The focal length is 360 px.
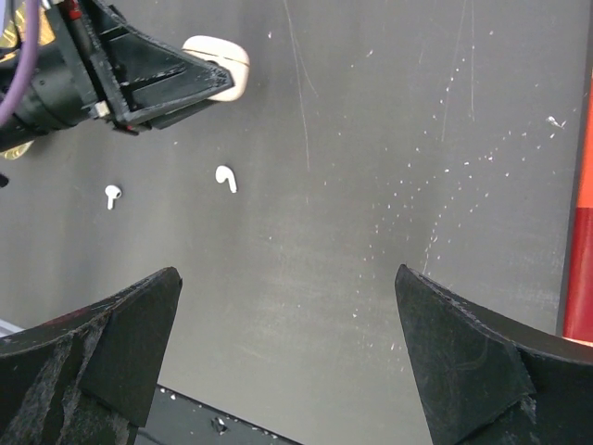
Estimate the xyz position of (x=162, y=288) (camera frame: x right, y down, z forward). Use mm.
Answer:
(-48, 23, 129)

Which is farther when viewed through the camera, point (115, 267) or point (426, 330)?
point (115, 267)

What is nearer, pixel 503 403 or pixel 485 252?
pixel 503 403

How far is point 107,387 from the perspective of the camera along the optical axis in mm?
91

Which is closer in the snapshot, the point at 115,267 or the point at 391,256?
the point at 391,256

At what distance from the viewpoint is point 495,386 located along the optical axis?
77 millimetres

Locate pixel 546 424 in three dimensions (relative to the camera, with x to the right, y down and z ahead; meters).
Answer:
(0.044, 0.035, 0.063)

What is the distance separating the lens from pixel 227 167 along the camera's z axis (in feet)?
1.288

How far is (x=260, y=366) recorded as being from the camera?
1.207 feet

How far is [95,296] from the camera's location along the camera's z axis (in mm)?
476

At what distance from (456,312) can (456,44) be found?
0.929 ft

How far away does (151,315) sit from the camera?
4.67 inches

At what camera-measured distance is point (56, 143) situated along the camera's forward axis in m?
0.523

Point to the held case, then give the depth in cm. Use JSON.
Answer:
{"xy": [239, 74], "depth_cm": 28.0}

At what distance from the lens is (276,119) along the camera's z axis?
0.370 m

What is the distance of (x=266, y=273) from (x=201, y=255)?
0.085 m

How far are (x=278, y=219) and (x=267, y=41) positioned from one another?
18.8 centimetres

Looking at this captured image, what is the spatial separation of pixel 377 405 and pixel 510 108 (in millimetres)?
270
